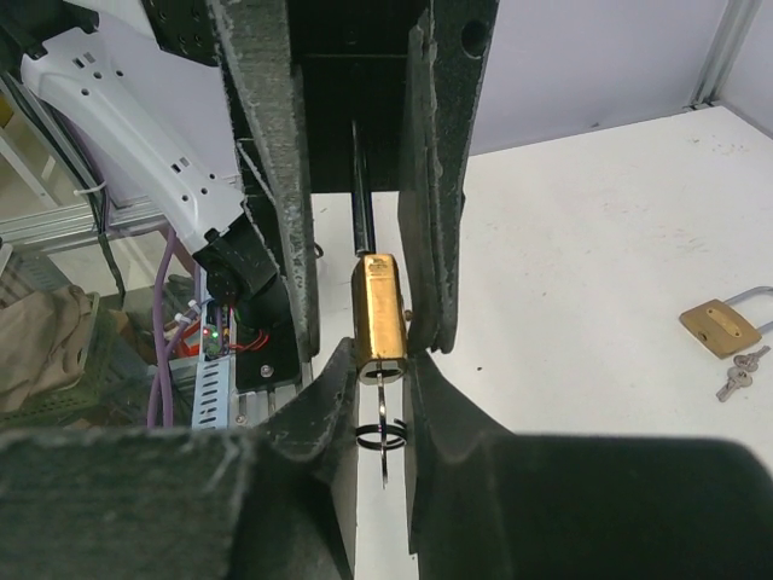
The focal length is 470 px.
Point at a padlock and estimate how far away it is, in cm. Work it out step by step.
Pixel: (726, 332)
Endpoints: (725, 300), (746, 348)
Size in pixels = √((746 - 725)² + (348 - 300)²) = 52 px
Real size ≈ 5.5 cm
Depth = focal length · real size / size in pixels = 470 · 5.5 / 52 = 49.7 cm
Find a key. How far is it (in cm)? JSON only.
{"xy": [739, 380], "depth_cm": 44.1}
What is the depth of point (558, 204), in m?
0.64
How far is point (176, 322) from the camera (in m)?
0.56
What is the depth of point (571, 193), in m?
0.65
